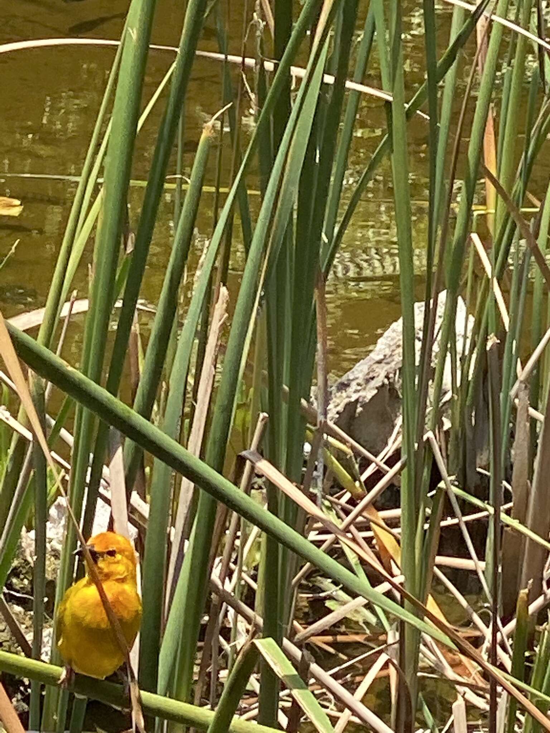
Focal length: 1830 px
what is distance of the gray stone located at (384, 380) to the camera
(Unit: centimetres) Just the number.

204.6

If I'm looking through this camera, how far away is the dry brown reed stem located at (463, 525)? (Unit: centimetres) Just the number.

145.6

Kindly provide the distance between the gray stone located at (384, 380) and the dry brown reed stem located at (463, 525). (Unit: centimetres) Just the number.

60.1

